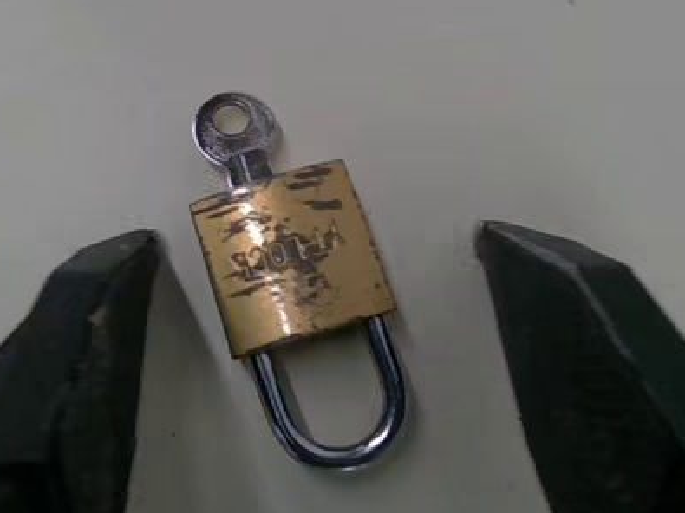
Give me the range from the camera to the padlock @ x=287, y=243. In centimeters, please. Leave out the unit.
9.9
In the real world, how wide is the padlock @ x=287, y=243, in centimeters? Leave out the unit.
2.5
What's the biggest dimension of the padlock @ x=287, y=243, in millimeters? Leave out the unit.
60
